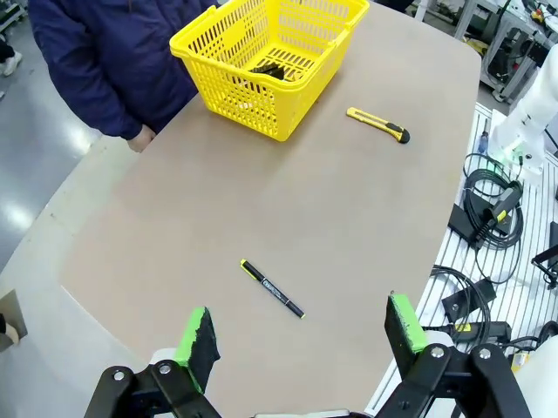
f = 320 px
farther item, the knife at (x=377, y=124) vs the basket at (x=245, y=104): The knife
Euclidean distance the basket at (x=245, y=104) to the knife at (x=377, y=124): 28.1 centimetres
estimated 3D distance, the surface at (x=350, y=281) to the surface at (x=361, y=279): 2.0 centimetres
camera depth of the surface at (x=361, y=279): 50.3 centimetres
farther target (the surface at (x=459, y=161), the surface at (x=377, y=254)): The surface at (x=459, y=161)
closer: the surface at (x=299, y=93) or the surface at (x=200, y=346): The surface at (x=200, y=346)
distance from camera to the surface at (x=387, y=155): 60.5 centimetres
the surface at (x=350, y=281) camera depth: 50.2 centimetres
